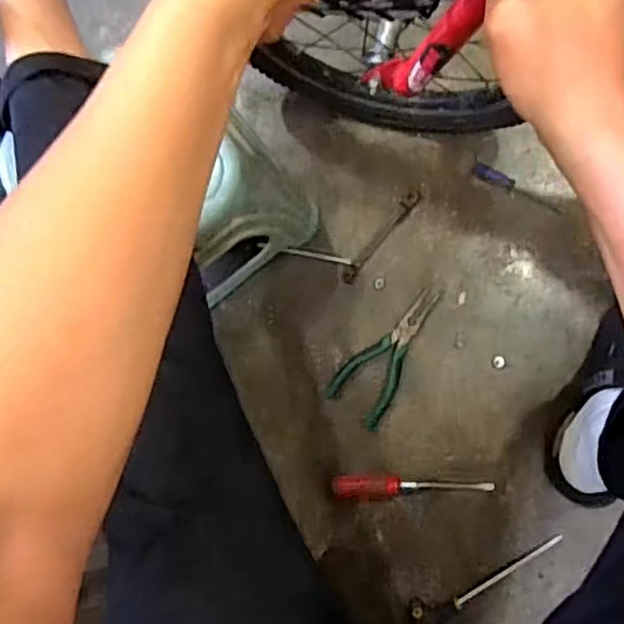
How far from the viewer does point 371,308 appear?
0.85m

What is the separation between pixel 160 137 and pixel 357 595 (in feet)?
2.32

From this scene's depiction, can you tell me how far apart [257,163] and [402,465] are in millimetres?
411

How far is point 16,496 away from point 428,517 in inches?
26.65

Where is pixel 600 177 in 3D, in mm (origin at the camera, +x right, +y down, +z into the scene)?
(141, -66, 325)

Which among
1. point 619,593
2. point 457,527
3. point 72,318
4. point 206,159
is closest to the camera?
point 72,318

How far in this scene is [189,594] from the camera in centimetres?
47.4

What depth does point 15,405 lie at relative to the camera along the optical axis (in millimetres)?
220

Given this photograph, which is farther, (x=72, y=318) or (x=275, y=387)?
(x=275, y=387)

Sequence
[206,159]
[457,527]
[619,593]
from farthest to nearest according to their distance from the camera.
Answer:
1. [457,527]
2. [619,593]
3. [206,159]

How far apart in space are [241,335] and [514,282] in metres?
0.35

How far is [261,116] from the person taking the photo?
2.919 feet

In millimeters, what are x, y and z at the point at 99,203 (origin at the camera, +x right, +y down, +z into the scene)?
(-77, -40, 241)

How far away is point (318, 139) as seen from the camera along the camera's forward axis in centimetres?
87.0

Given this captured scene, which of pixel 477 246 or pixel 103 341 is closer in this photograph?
pixel 103 341

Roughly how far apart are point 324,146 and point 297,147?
0.04 m

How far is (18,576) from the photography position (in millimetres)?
213

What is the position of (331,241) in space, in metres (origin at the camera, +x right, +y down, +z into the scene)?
(0.025, -0.090, 0.848)

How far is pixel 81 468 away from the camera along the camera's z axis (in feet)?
0.78

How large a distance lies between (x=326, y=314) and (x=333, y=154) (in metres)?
0.21

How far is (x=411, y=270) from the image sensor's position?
843mm

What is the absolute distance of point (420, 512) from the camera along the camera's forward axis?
822 mm

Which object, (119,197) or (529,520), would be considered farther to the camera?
(529,520)
